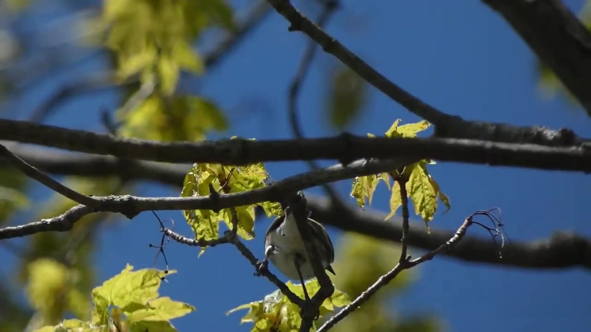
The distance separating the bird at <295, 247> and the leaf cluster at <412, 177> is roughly 12.6 centimetres.
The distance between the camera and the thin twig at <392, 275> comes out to 70.1 centimetres.
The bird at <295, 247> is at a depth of 79.5 centimetres.
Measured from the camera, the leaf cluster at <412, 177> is 71.7 centimetres away.
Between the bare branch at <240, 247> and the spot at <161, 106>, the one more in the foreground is the bare branch at <240, 247>.
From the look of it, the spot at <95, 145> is 51.3 centimetres from the camera.
